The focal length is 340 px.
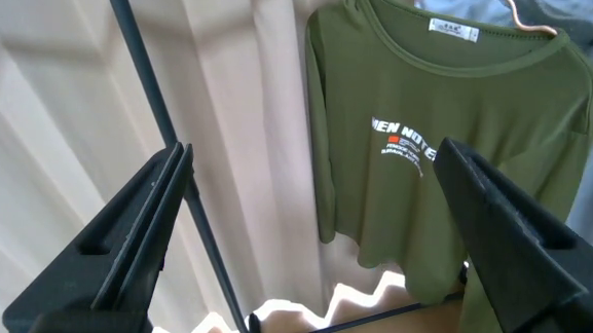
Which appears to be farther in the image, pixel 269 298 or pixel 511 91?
pixel 269 298

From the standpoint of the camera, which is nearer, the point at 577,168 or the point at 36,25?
the point at 577,168

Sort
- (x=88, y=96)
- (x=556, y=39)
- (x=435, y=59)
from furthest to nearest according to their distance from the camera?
1. (x=88, y=96)
2. (x=435, y=59)
3. (x=556, y=39)

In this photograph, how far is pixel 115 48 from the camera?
1.908 feet

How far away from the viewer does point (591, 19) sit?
45.8cm

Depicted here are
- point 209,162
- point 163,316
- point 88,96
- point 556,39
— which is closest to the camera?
point 556,39

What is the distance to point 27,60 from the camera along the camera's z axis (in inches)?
19.94

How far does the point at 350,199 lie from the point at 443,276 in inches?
9.22

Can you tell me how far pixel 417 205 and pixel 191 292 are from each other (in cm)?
74.3

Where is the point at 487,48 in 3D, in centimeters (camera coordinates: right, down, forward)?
(22.3, -13.8, 40.4)

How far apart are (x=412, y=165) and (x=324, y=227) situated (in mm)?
322

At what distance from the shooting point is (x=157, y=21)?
53.7cm

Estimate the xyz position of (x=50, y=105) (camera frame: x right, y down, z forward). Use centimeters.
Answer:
(-40.9, -10.2, 55.2)

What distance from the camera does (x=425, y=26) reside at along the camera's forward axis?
447 millimetres

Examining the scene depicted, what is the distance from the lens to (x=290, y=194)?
0.763 m

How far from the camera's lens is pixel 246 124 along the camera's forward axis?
72.2 cm

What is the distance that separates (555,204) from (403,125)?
22.2 centimetres

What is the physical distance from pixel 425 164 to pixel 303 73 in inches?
9.86

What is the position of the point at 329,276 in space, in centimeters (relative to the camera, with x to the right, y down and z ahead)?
(9.6, 33.0, 102.4)

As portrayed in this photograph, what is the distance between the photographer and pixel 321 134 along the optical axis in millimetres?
683

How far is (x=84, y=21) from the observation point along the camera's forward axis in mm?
549

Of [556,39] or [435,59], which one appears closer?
[556,39]

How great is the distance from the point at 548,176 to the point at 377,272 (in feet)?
2.466
